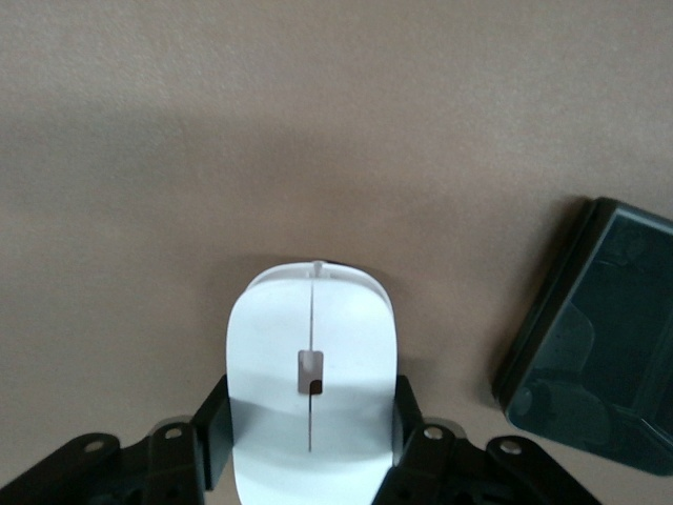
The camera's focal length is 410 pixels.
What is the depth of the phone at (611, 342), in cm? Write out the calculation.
True size: about 8.4 cm
Endpoints: (577, 448), (654, 215)
Size in pixels = sqrt((654 - 577)^2 + (448 - 215)^2) = 245 px
Distance from the camera = focal length * true size / size in pixels = 410 * 8.4 / 245 = 14.1 cm
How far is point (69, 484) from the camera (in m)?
0.093
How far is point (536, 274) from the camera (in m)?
0.141
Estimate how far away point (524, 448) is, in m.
0.105
